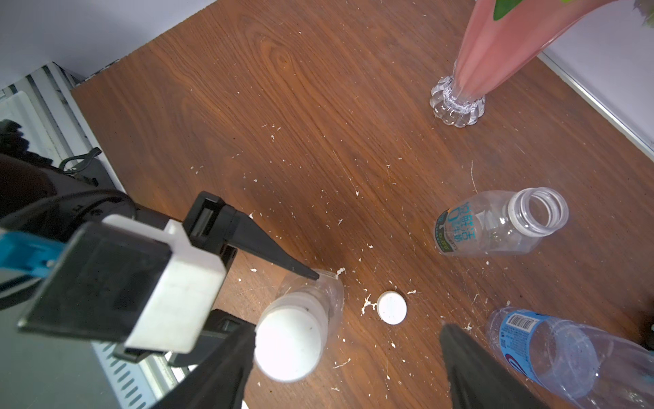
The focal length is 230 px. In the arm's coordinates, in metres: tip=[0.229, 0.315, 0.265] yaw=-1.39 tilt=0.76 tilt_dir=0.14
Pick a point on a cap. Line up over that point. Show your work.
Cap: pixel (288, 339)
Spot straight below the gripper: (331, 297)
Gap right in the image ≈ -0.027 m
Gap up in the image ≈ -0.009 m
Image right, in the arm's axes = (cos(yaw), sin(yaw)) = (cos(-1.39), sin(-1.39)) = (0.180, -0.984)
Image up, in the arm's axes = (-sin(yaw), cos(yaw)) = (0.984, 0.180)
Move = gap right × image right + gap up × image up = -0.027 × (0.180, -0.984) + (-0.009) × (0.984, 0.180) = (-0.014, 0.025) m
Target = tip + move = (0.229, 0.315) + (-0.014, 0.025) = (0.215, 0.340) m
Distance to move = √((-0.014)² + 0.025²) = 0.029 m
Lined up before moving (within 0.02 m)? 0.029 ≥ 0.02, so no
